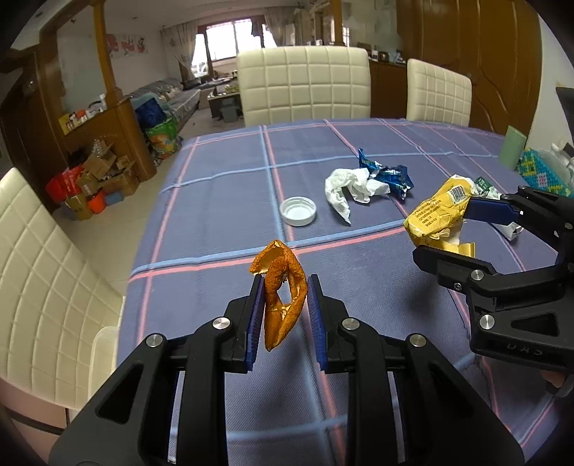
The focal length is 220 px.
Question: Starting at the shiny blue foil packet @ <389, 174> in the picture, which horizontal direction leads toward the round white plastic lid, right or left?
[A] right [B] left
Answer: B

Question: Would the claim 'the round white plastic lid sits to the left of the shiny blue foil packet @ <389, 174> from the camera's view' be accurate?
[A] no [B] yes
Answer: B

